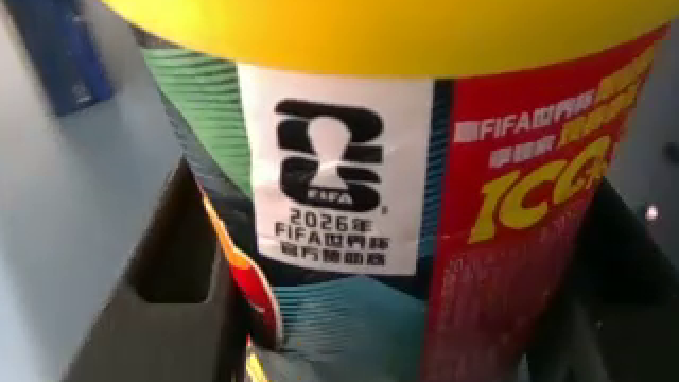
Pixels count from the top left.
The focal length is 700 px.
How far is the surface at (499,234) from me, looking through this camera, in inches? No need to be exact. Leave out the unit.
3

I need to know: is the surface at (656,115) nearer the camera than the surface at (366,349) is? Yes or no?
no

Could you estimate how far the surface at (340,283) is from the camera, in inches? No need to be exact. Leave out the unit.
3

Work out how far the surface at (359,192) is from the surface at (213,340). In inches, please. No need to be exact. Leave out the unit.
1

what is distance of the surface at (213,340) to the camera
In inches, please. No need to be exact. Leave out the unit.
3

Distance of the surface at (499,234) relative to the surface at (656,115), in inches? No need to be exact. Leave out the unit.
5

